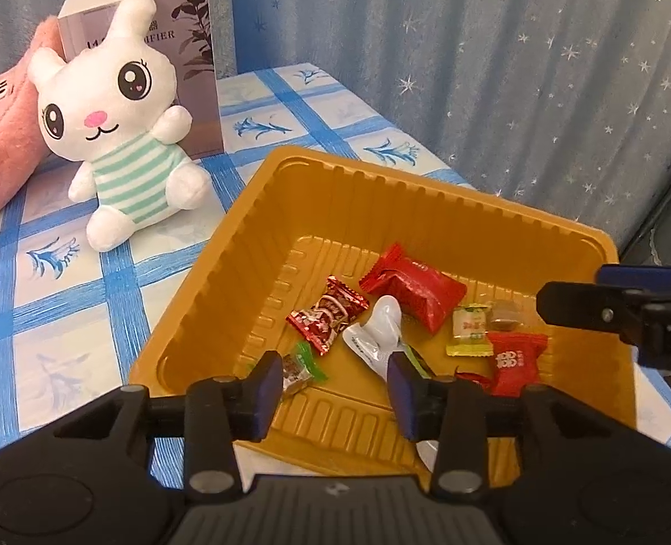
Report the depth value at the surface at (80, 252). 32.4 centimeters
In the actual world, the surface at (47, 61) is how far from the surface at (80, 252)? 17.2 centimeters
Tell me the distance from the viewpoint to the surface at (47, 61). 26.3 centimeters
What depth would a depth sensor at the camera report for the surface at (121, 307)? 29.3 centimeters
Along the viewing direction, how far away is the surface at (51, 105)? 25.5 centimeters
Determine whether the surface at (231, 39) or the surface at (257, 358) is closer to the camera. The surface at (257, 358)
